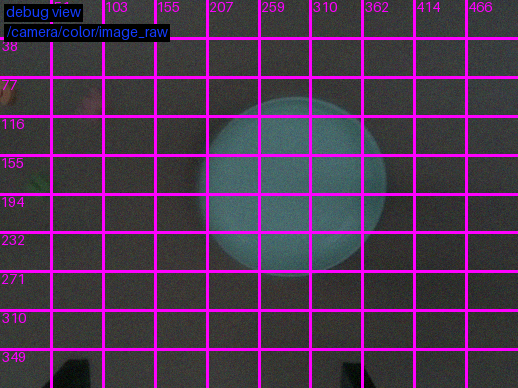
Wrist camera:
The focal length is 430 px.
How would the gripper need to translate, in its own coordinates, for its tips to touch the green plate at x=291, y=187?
right 6.3cm, up 5.5cm and forward 31.8cm
